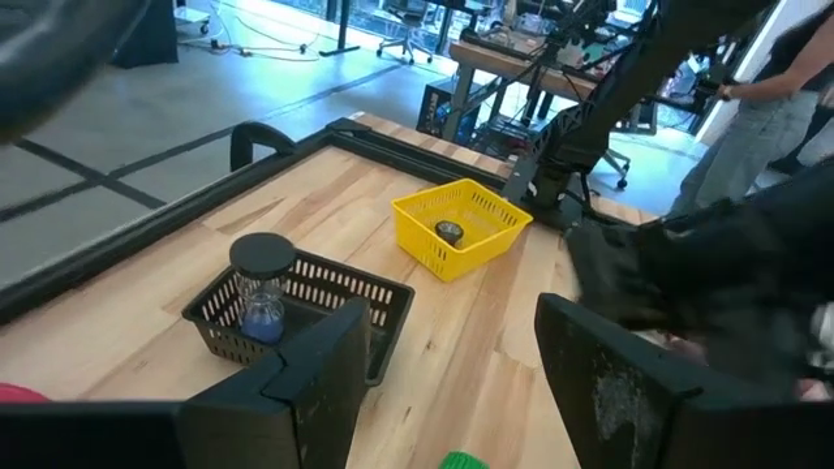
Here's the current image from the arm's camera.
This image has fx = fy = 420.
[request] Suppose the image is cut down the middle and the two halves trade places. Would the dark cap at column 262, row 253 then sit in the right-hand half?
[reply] Yes.
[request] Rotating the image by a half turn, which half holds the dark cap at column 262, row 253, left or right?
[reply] Right.
